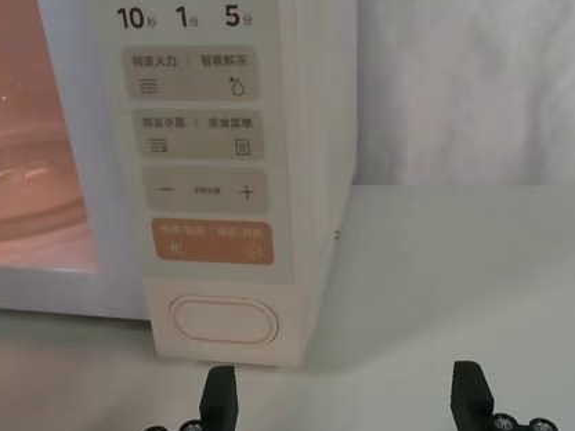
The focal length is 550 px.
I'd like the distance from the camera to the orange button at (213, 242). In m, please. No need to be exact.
I'd estimate 0.26 meters.

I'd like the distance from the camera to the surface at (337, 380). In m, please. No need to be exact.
I'd estimate 0.30 meters.

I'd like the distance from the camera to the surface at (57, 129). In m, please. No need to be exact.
I'd estimate 0.57 meters.

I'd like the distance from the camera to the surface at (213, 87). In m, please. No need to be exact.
I'd estimate 0.23 meters.

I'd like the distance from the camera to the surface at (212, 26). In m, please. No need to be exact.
I'd estimate 0.22 meters.

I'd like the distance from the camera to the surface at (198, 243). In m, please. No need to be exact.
I'd estimate 0.26 meters.

